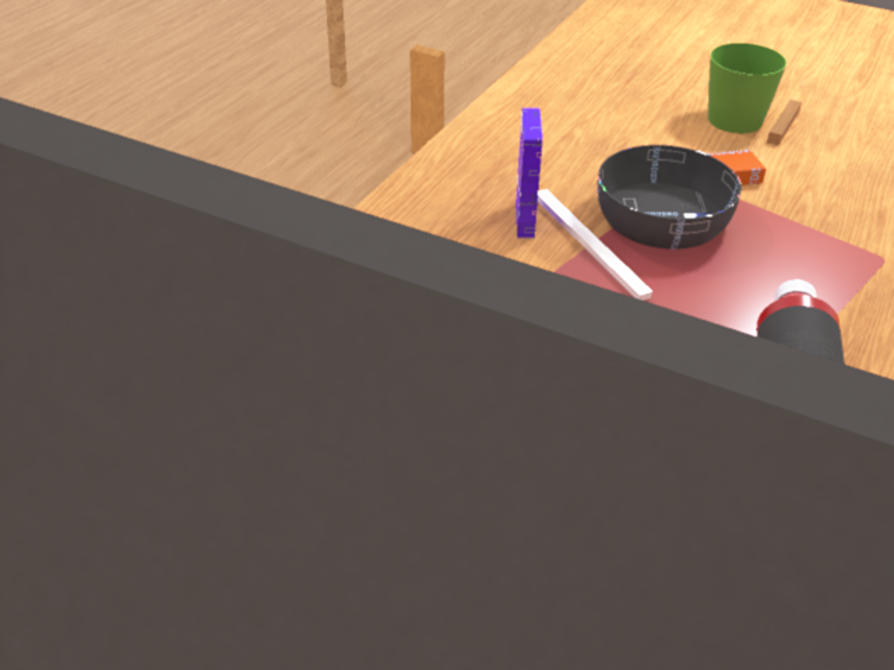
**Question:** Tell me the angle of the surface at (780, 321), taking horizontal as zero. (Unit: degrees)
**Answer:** 39 deg.

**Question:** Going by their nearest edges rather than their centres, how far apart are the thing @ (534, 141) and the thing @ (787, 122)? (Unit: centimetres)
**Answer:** 26.8 centimeters.

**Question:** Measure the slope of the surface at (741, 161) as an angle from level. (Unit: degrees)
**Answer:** 0 deg.

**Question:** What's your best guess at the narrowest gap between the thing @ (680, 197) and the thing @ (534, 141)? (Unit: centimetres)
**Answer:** 5.5 centimeters.

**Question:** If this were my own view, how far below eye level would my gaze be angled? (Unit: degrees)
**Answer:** 40 deg.

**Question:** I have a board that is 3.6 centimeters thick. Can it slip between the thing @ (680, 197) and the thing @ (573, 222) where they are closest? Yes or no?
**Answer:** No.

